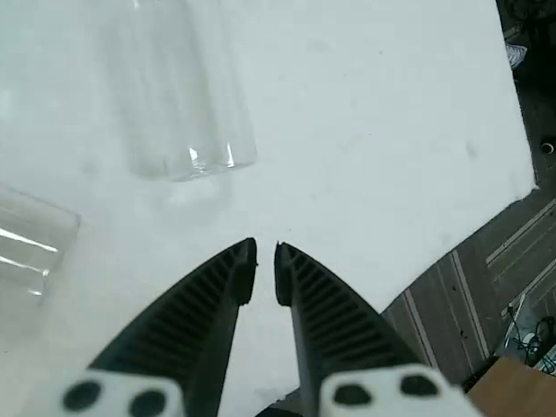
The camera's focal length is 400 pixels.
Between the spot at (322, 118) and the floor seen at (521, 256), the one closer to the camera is the spot at (322, 118).
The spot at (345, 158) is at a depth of 0.251 m.
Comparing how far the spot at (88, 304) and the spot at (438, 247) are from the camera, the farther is the spot at (438, 247).
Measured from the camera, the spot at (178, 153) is 0.204 m away.
